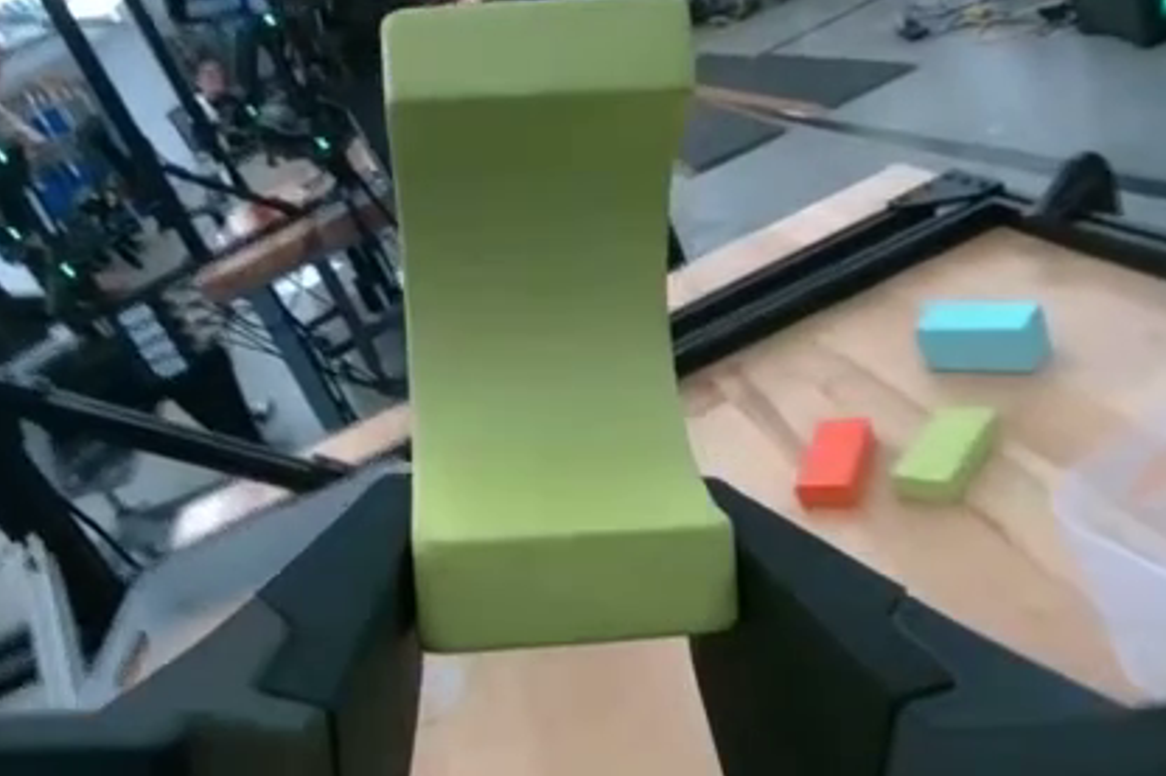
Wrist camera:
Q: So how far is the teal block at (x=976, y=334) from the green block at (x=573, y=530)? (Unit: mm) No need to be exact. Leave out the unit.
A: 501
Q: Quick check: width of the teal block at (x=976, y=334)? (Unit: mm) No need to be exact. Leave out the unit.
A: 40
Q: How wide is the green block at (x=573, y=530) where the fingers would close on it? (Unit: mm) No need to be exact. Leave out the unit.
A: 28
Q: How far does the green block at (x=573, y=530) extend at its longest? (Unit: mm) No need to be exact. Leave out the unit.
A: 64
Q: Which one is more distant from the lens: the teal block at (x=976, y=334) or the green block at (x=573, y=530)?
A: teal block
